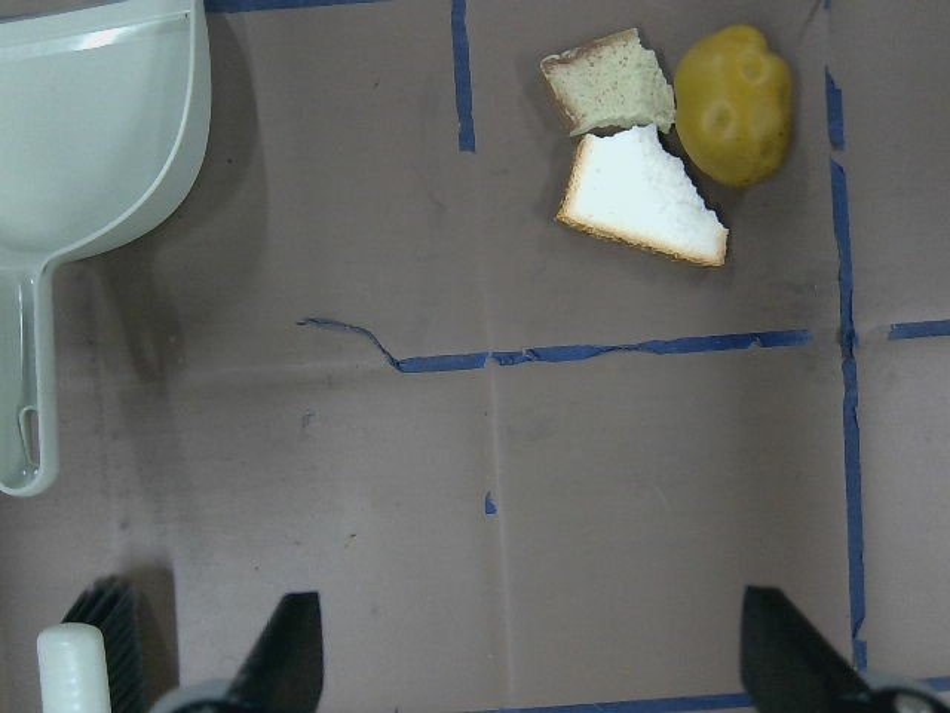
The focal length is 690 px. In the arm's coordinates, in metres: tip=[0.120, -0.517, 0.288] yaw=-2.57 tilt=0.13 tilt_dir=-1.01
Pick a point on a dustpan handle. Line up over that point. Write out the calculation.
Dustpan handle: pixel (27, 370)
Where the gripper would land: (498, 454)
Offset right in the image ≈ -0.259 m
Offset up in the image ≈ 0.061 m
Image right, in the arm's axes = (cos(yaw), sin(yaw)) = (cos(-2.57), sin(-2.57)) = (-0.841, -0.541)
Image up, in the arm's axes = (-sin(yaw), cos(yaw)) = (0.541, -0.841)
Move = offset right × image right + offset up × image up = -0.259 × (-0.841, -0.541) + 0.061 × (0.541, -0.841) = (0.251, 0.089) m
Target = tip + move = (0.120, -0.517) + (0.251, 0.089) = (0.371, -0.428) m
Length of the move = √(0.251² + 0.089²) = 0.266 m
Lined up before the move (within 0.02 m)? 0.266 ≥ 0.02, so no
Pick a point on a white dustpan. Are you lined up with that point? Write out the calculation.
White dustpan: pixel (104, 85)
Where the gripper would land: (498, 454)
Offset right in the image ≈ -0.246 m
Offset up in the image ≈ 0.243 m
Image right, in the arm's axes = (cos(yaw), sin(yaw)) = (cos(-2.57), sin(-2.57)) = (-0.841, -0.541)
Image up, in the arm's axes = (-sin(yaw), cos(yaw)) = (0.541, -0.841)
Move = offset right × image right + offset up × image up = -0.246 × (-0.841, -0.541) + 0.243 × (0.541, -0.841) = (0.338, -0.071) m
Target = tip + move = (0.120, -0.517) + (0.338, -0.071) = (0.458, -0.588) m
Length of the move = √(0.338² + (-0.071)²) = 0.345 m
Lined up (within 0.02 m)? 0.345 ≥ 0.02, so no
